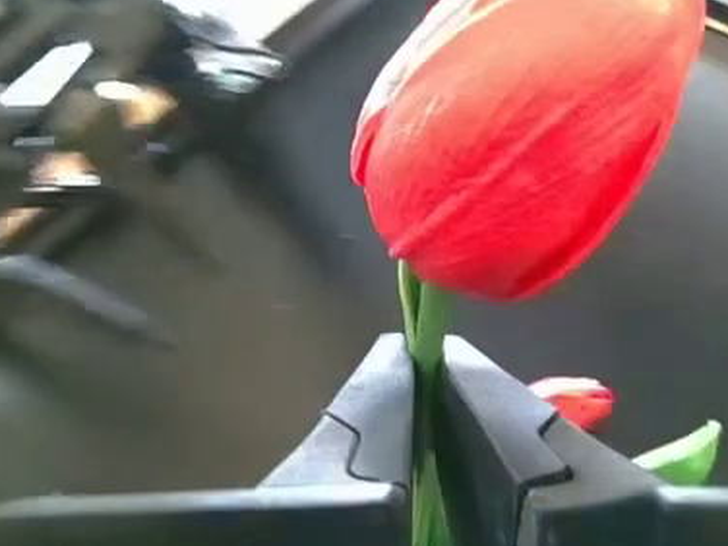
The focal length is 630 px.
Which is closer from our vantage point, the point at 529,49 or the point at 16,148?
the point at 529,49

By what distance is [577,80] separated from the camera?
72 millimetres

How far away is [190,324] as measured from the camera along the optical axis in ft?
1.793

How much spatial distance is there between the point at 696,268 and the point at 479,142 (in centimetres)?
37.0

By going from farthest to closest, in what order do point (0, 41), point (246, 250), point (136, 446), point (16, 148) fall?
point (0, 41) → point (246, 250) → point (136, 446) → point (16, 148)

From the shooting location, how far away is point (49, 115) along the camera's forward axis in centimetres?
23.2

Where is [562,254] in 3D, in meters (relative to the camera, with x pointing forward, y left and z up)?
(0.083, -0.026, 0.002)

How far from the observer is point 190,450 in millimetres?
480

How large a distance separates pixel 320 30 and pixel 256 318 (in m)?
0.338

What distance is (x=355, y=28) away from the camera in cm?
67.1

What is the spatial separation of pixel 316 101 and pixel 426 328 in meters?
0.576

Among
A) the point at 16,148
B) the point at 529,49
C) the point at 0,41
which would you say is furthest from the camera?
the point at 0,41

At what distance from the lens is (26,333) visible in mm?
637

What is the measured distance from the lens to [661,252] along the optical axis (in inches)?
15.92

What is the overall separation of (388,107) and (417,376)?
0.037 metres

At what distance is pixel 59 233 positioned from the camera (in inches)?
26.54

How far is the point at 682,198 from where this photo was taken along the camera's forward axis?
41.7cm

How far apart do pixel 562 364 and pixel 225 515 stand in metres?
0.385

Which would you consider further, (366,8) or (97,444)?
(366,8)

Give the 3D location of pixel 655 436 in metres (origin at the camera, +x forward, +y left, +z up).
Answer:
(0.352, -0.164, -0.092)

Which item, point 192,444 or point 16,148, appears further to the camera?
point 192,444

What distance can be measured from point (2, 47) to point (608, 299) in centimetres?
88.2

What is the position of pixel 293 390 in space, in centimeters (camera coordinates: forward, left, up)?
(46.9, 5.2, -8.6)
